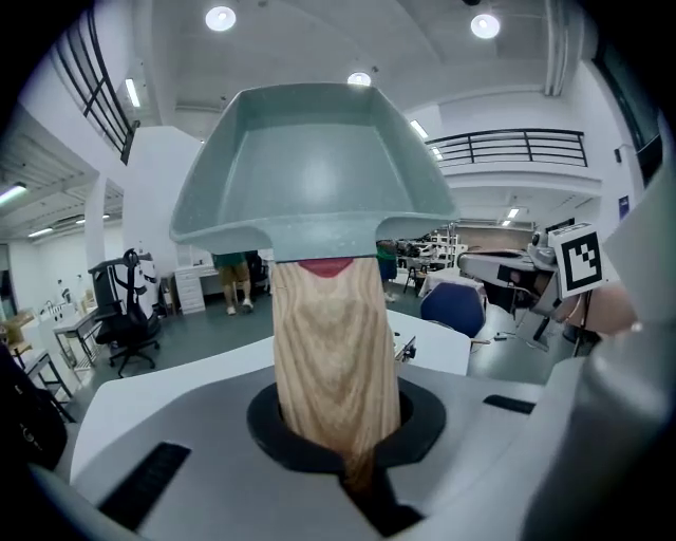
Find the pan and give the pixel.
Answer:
(318, 170)

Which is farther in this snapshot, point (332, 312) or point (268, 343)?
point (268, 343)

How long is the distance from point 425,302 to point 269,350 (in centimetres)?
112.3

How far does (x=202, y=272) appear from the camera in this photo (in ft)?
7.19

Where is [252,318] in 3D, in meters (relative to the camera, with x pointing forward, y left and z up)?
(2.181, 1.266, -0.688)

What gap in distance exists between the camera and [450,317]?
944 millimetres

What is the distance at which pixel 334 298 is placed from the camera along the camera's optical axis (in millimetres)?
78

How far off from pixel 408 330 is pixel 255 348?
58.2 centimetres

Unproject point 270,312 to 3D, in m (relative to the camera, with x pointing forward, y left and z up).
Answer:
(2.441, 1.081, -0.642)

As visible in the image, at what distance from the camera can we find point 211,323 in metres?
1.89

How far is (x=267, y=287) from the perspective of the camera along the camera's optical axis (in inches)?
136.80

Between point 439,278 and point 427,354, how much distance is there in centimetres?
147.8

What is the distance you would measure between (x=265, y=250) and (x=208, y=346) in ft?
7.79

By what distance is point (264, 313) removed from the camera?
2374 mm

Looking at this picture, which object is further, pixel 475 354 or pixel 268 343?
pixel 475 354

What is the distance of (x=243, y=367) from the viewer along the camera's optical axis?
387 mm

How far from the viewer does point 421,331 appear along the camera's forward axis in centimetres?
58.6

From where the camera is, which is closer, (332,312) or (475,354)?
(332,312)
